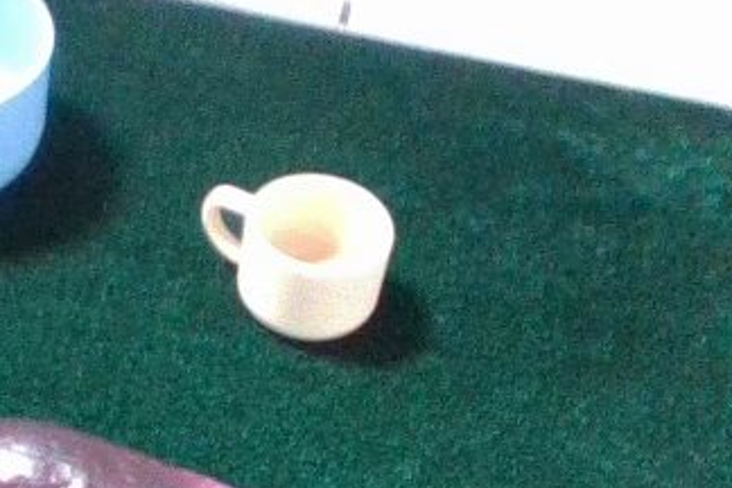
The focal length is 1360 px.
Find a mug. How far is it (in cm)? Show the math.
Position in the image: (312, 249)
Opposite edges: (298, 175), (298, 337)
Size in pixels = 337 - 175 = 162 px
True size ≈ 6.3 cm
Distance from the camera = focal length · true size / size in pixels = 1360 · 6.3 / 162 = 52.9 cm
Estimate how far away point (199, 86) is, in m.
0.633
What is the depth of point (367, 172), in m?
0.604
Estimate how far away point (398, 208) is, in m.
0.590
